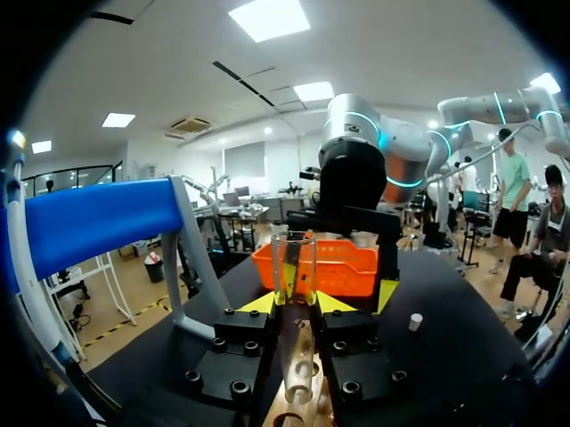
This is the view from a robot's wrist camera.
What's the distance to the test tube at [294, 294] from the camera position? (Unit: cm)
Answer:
9.7 cm
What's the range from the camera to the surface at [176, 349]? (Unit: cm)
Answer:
21.9 cm
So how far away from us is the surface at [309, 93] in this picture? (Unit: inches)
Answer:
103.1 in
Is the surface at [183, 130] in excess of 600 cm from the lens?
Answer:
no
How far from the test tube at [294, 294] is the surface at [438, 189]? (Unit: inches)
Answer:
101.0 in
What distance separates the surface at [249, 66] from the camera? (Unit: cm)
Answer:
172.6 cm
